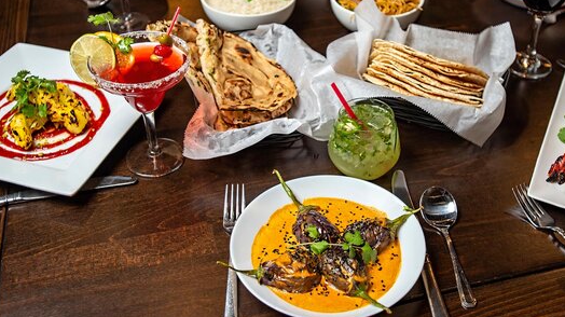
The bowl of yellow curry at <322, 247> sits 73cm from the camera.
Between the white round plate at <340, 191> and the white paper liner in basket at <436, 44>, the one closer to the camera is the white round plate.
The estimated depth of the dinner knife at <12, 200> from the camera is 83cm.
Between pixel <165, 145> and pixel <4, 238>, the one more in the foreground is pixel <4, 238>.
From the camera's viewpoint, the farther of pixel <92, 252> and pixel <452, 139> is pixel <452, 139>.
